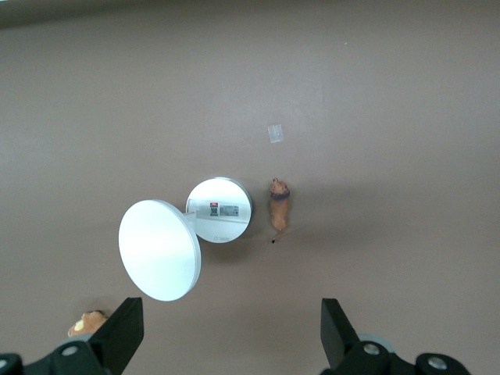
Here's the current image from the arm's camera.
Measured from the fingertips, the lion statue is 352 mm away.
